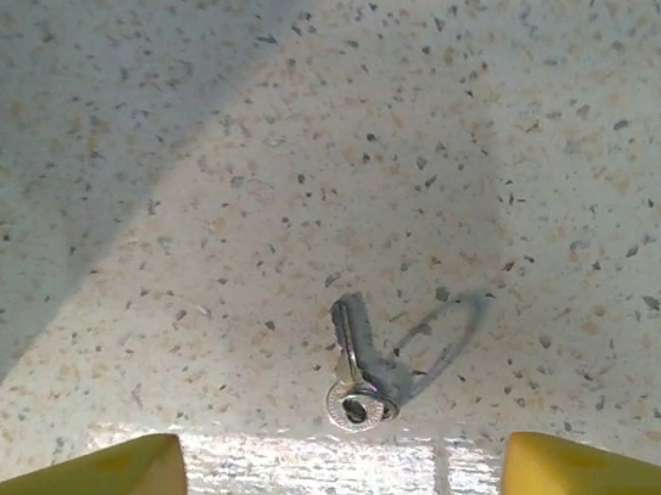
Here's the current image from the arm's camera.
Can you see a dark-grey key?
yes
